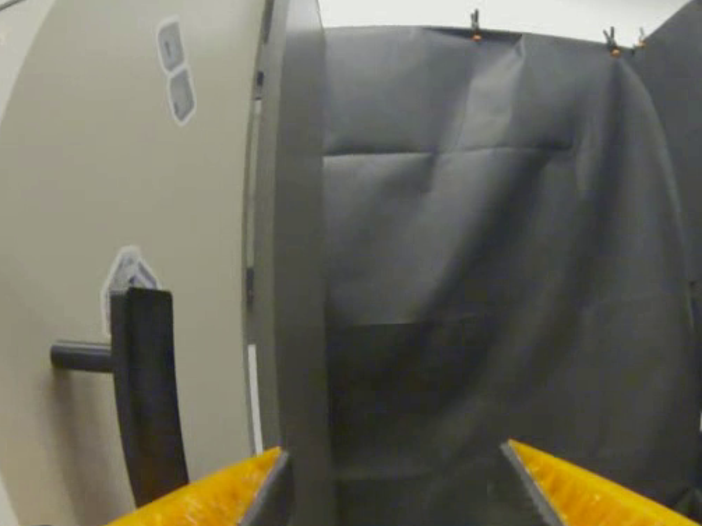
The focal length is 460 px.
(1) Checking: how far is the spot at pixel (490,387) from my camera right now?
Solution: 80.6 cm
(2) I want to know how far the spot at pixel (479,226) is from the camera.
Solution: 83.3 cm
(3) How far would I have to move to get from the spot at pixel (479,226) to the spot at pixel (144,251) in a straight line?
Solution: 71.7 cm
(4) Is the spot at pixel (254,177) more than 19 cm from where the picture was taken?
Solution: Yes
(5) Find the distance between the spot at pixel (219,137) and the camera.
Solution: 29.9 cm
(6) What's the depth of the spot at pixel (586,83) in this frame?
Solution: 89.0 cm
